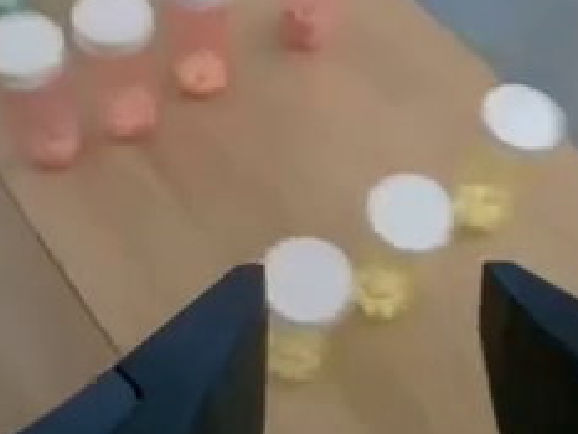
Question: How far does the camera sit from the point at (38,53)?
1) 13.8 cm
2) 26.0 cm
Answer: 2) 26.0 cm

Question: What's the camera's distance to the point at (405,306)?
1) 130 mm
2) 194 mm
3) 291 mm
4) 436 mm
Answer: 3) 291 mm

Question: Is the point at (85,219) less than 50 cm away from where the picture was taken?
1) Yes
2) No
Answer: 1) Yes

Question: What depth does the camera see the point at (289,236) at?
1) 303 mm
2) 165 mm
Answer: 1) 303 mm

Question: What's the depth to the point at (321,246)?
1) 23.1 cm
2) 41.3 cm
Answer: 1) 23.1 cm

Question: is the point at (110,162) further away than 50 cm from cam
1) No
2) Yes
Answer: 1) No

